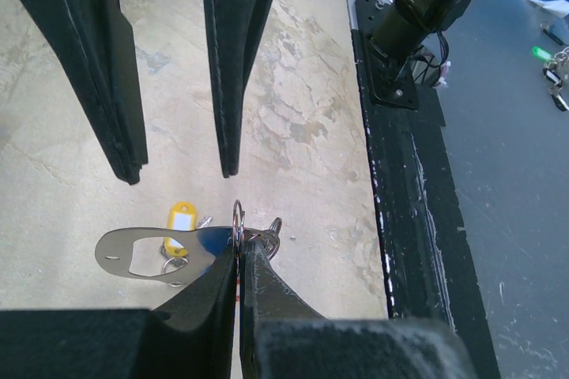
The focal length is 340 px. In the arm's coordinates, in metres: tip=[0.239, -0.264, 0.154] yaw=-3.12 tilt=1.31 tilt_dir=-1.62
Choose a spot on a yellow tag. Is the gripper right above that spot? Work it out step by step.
Yellow tag: at (179, 219)
Where the gripper would land: (203, 299)
Error right in the image ~ -0.026 m
Error up in the image ~ 0.065 m
Image right, in the arm's axes = (cos(yaw), sin(yaw)) = (cos(-3.12), sin(-3.12)) = (-1.000, -0.022)
Image up, in the arm's axes = (-sin(yaw), cos(yaw)) = (0.022, -1.000)
Move = error right * image right + error up * image up = -0.026 * (-1.000, -0.022) + 0.065 * (0.022, -1.000) = (0.027, -0.064) m
New position = tip + move = (0.239, -0.264) + (0.027, -0.064) = (0.266, -0.328) m
Length of the move = sqrt(0.027**2 + (-0.064)**2) = 0.069 m
Lined up (within 0.02 m)? 0.069 >= 0.02, so no
